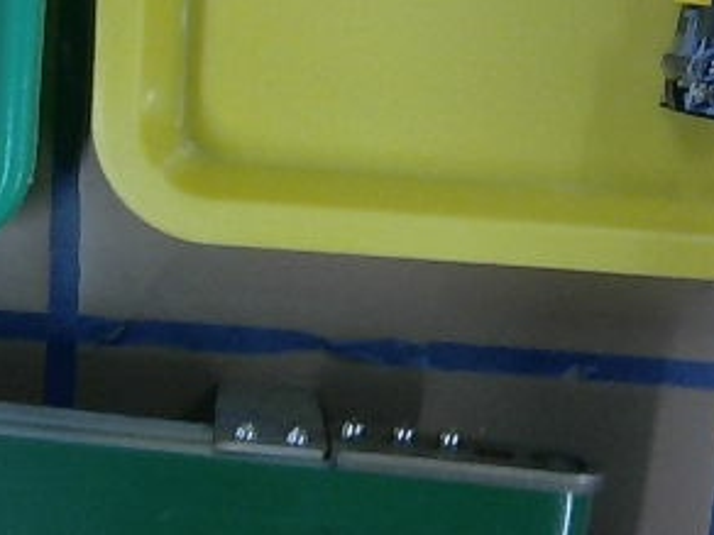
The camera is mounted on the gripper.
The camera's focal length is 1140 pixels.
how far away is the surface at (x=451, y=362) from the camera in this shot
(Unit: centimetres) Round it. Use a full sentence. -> From where the picture was taken, the surface at (x=451, y=362) is about 39 cm away.
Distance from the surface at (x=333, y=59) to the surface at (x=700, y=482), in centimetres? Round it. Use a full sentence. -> From the surface at (x=700, y=482) to the surface at (x=333, y=59) it is 20 cm.
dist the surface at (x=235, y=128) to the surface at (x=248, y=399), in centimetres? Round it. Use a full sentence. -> From the surface at (x=235, y=128) to the surface at (x=248, y=399) it is 9 cm.
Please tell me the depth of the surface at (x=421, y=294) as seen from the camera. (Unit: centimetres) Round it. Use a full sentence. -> Along the camera's viewing axis, the surface at (x=421, y=294) is 39 cm out.
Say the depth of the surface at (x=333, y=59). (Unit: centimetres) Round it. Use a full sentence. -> Along the camera's viewing axis, the surface at (x=333, y=59) is 37 cm out.
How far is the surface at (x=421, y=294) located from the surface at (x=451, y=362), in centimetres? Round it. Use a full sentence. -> As the crow flies, the surface at (x=421, y=294) to the surface at (x=451, y=362) is 3 cm.
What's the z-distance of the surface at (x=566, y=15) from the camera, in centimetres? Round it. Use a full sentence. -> Seen from the camera, the surface at (x=566, y=15) lies at a depth of 37 cm.
